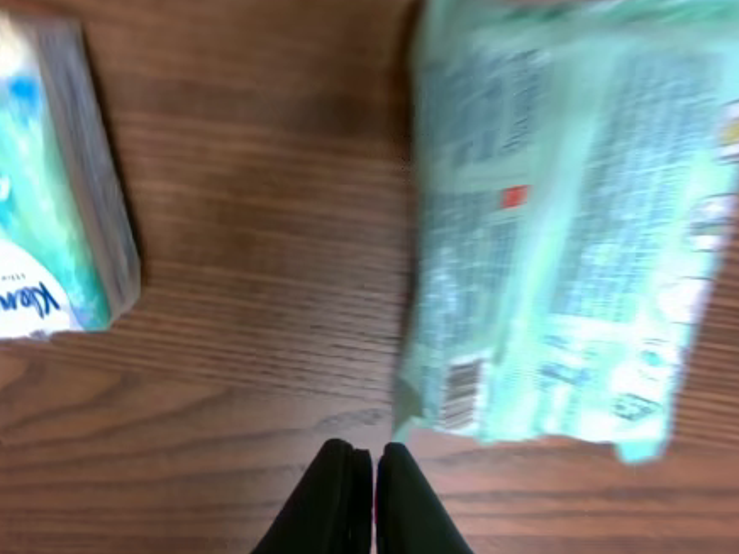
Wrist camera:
What's the distance from my viewpoint to the surface at column 2, row 209?
=> approximately 12.6cm
What's the distance from my viewpoint to the surface at column 4, row 55?
=> approximately 11.5cm
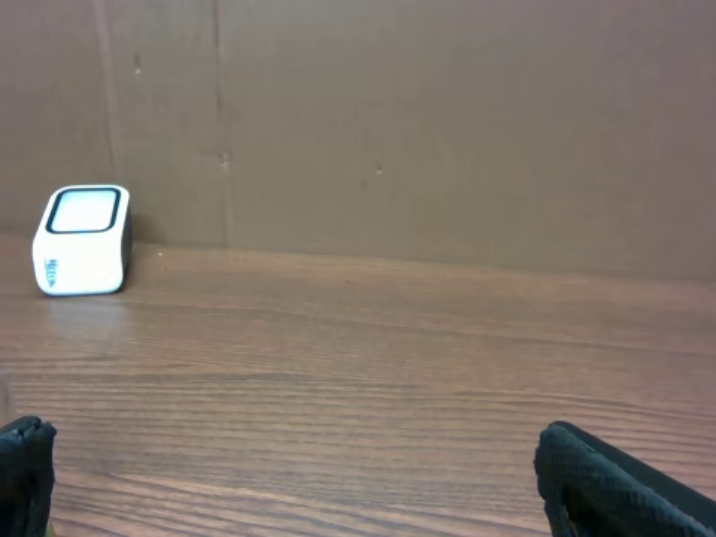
What's the distance from my viewpoint to the surface at column 658, row 342?
=> approximately 49.9cm
What's the distance from my viewpoint to the surface at column 272, row 166?
=> approximately 58.9cm
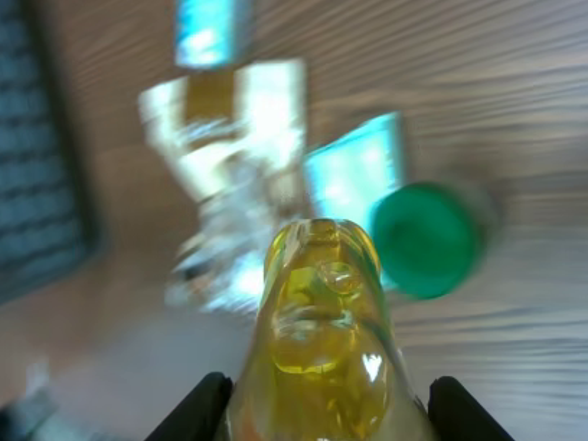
What's the distance from my viewpoint to the surface at column 489, row 307?
=> approximately 32.2cm
What's the distance from my viewpoint to the surface at column 290, row 123?
=> approximately 36.9cm
